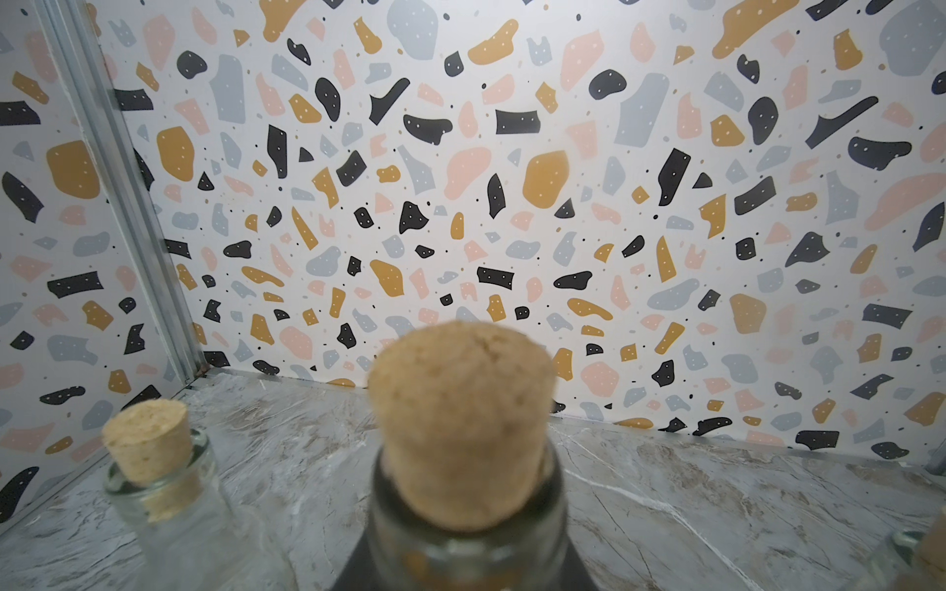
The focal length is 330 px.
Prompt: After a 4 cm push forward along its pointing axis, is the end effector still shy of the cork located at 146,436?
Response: no

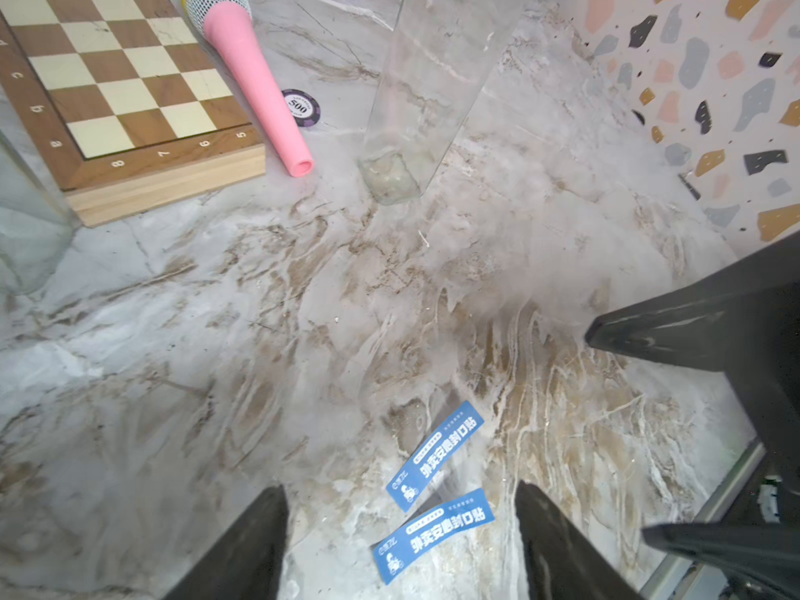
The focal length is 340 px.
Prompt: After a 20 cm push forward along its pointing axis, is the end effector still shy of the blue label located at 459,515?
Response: no

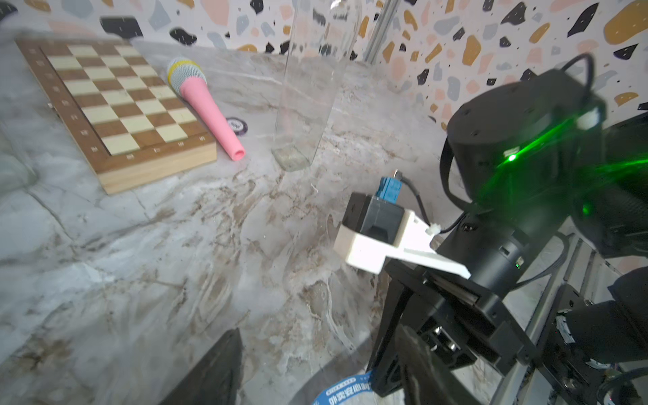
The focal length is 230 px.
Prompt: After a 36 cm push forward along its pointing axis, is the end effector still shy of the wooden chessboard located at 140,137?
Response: no

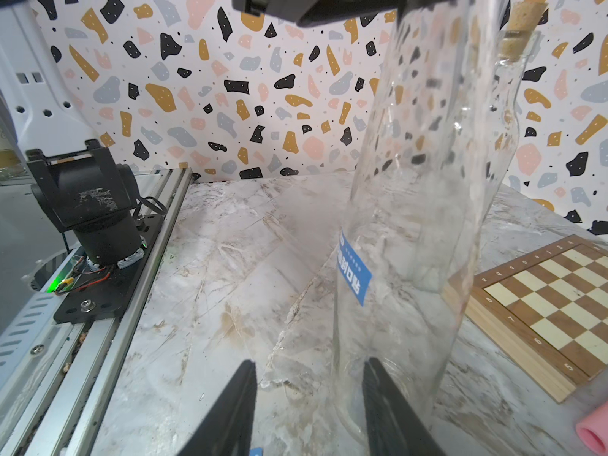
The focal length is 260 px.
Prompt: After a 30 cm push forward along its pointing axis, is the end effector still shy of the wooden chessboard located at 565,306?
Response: no

